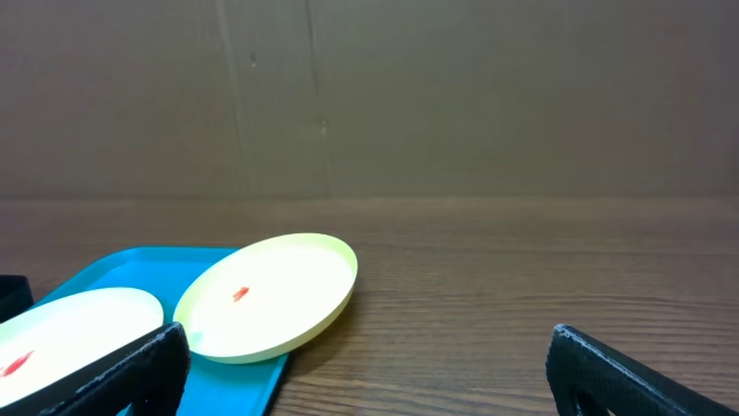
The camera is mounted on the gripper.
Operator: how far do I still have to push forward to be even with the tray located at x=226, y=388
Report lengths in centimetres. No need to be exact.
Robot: Something like 14 centimetres.
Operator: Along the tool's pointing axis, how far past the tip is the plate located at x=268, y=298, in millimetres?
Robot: Estimated 245 millimetres.
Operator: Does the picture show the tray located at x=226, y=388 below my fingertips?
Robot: Yes.
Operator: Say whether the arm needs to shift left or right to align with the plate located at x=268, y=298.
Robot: Hmm, left.
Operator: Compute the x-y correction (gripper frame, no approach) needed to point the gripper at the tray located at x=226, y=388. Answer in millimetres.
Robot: Shift 114 millimetres left and 189 millimetres down.
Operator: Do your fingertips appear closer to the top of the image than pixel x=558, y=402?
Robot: Yes.
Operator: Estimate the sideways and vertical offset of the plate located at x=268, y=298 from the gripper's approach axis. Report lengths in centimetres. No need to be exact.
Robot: Shift 10 centimetres left and 18 centimetres down.
